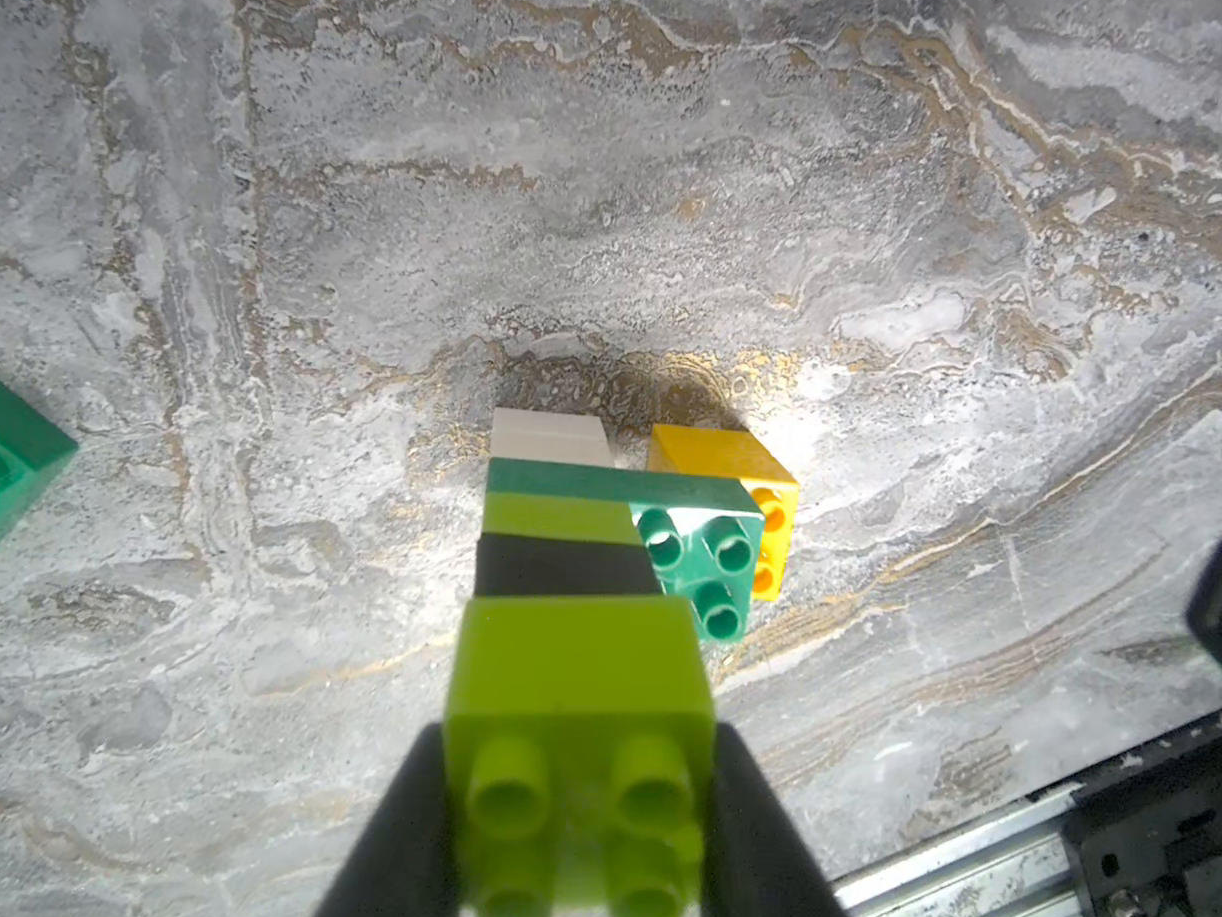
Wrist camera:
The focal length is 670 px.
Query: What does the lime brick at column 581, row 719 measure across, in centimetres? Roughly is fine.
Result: I'd estimate 3 cm.
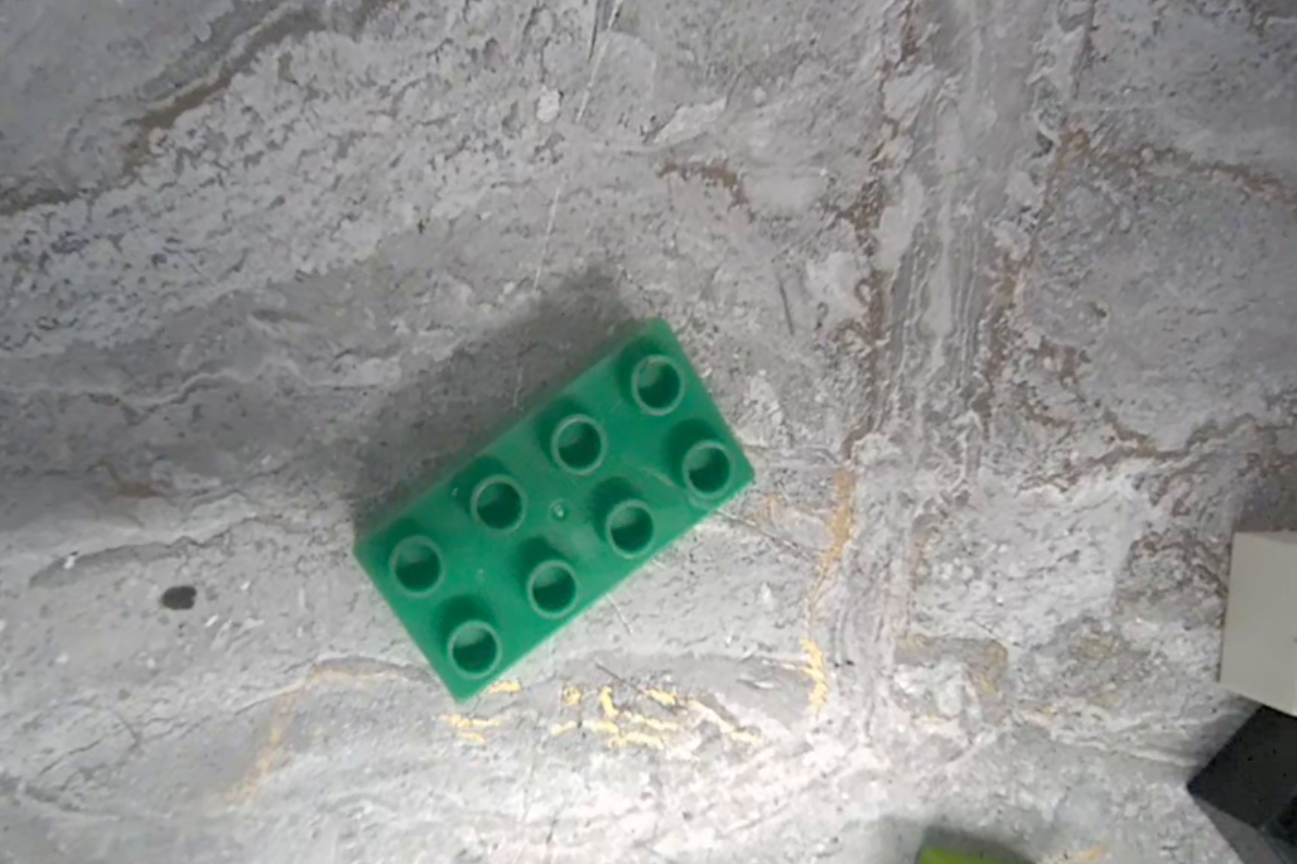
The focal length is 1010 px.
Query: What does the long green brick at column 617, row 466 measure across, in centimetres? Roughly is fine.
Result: I'd estimate 3 cm.
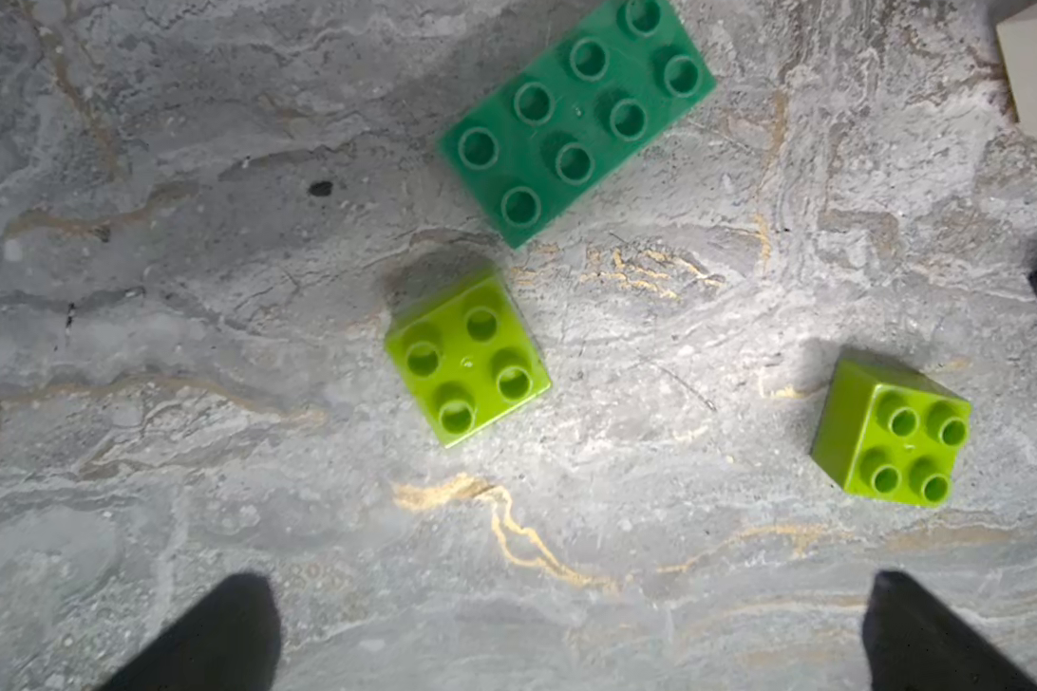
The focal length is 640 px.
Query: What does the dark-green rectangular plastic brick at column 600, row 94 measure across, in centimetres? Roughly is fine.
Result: I'd estimate 3 cm.
